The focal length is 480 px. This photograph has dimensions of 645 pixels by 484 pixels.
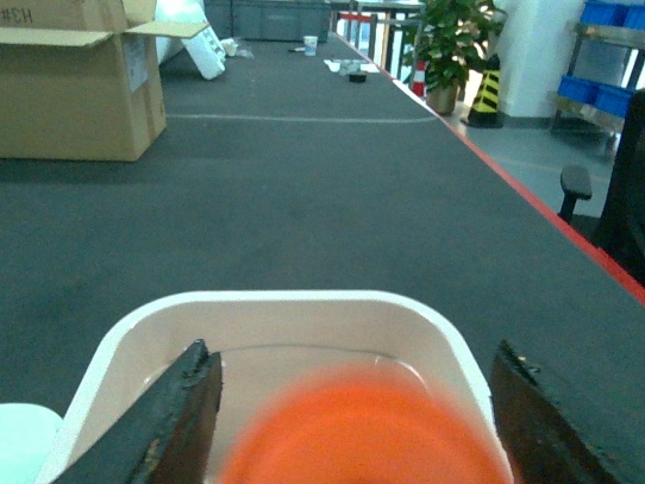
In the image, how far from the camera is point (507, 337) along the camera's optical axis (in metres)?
0.561

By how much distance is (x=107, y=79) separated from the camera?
2.956 ft

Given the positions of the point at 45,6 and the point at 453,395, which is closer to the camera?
the point at 453,395

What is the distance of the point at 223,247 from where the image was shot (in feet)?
2.311

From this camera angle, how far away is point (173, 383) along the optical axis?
81 millimetres

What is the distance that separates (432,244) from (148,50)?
76.9 centimetres

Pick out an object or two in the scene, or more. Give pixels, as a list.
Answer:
- cardboard carton (35,70)

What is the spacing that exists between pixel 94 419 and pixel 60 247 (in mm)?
500

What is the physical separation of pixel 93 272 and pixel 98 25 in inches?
21.79

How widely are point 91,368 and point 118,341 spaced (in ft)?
0.076

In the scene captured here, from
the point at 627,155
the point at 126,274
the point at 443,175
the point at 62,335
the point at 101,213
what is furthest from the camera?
the point at 627,155

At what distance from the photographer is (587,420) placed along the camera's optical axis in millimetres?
73

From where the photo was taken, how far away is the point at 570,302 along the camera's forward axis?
24.71 inches

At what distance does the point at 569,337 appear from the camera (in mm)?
566

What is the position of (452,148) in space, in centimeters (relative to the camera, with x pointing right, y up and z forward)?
(31.8, 23.1, 118.0)

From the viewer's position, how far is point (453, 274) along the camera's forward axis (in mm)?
674

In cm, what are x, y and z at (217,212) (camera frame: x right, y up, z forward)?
(-18.0, 5.1, 80.9)

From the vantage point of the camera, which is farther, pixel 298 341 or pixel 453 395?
pixel 298 341
